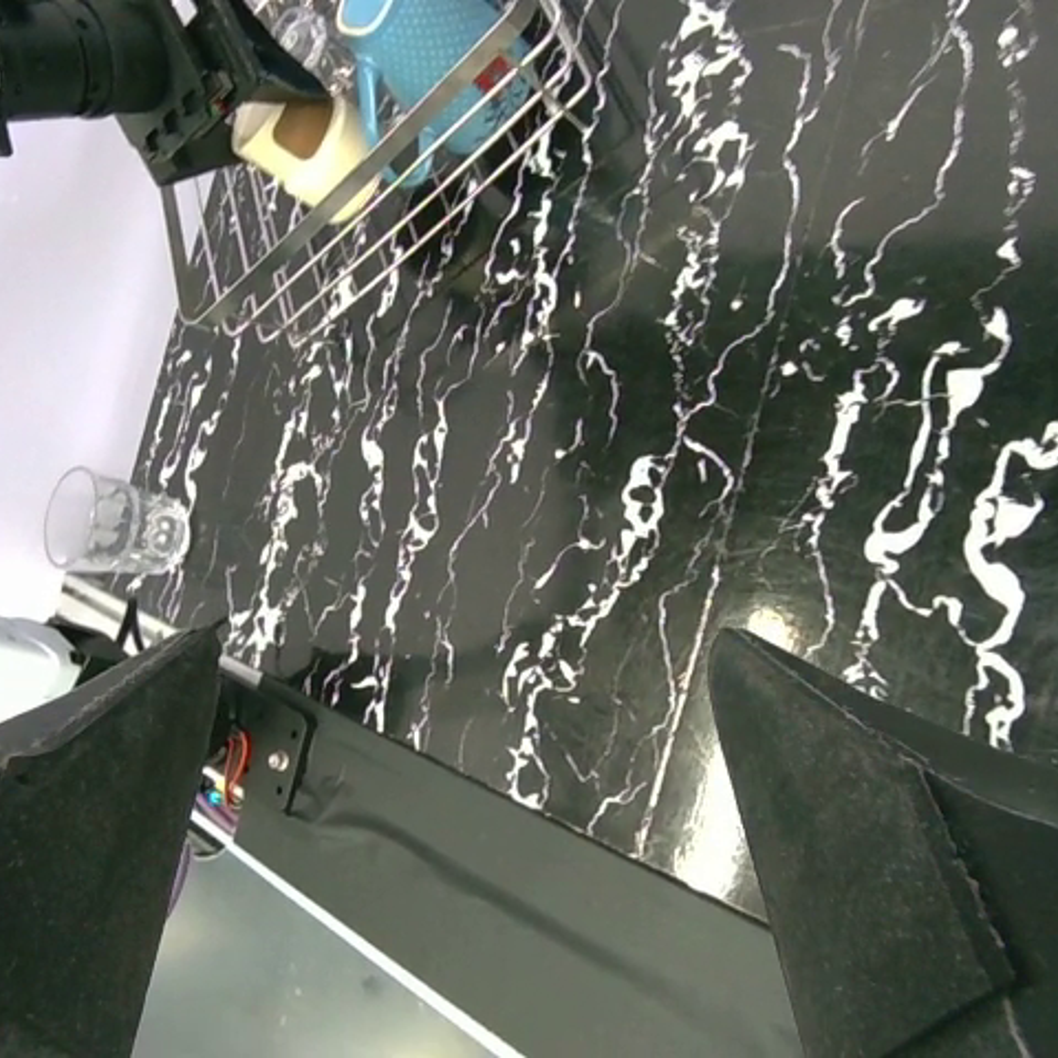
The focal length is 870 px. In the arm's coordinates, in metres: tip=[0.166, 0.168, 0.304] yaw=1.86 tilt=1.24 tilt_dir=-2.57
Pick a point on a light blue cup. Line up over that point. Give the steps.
Light blue cup: at (406, 42)
Going straight down, the gripper lands at: (907, 716)
Offset right in the picture ≈ -0.179 m
Offset up in the picture ≈ 0.374 m
Picture right, in the arm's axes = (cos(yaw), sin(yaw)) = (cos(1.86), sin(1.86)) = (-0.285, 0.958)
Picture up, in the arm's axes = (-sin(yaw), cos(yaw)) = (-0.958, -0.285)
Move = offset right · picture right + offset up · picture up = -0.179 · (-0.285, 0.958) + 0.374 · (-0.958, -0.285) = (-0.307, -0.278) m
Goal = tip + move = (0.166, 0.168) + (-0.307, -0.278) = (-0.141, -0.110) m
Distance to move = √((-0.307)² + (-0.278)²) = 0.414 m
Lined up already (within 0.02 m)? 0.414 ≥ 0.02, so no
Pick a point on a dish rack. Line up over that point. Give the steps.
Dish rack: at (265, 265)
Going straight down, the gripper lands at: (907, 716)
Offset right in the picture ≈ -0.299 m
Offset up in the picture ≈ 0.282 m
Picture right, in the arm's axes = (cos(yaw), sin(yaw)) = (cos(1.86), sin(1.86)) = (-0.285, 0.958)
Picture up, in the arm's axes = (-sin(yaw), cos(yaw)) = (-0.958, -0.285)
Move = offset right · picture right + offset up · picture up = -0.299 · (-0.285, 0.958) + 0.282 · (-0.958, -0.285) = (-0.185, -0.367) m
Goal = tip + move = (0.166, 0.168) + (-0.185, -0.367) = (-0.019, -0.199) m
Distance to move = √((-0.185)² + (-0.367)²) = 0.411 m
Lined up already (within 0.02 m)? 0.411 ≥ 0.02, so no
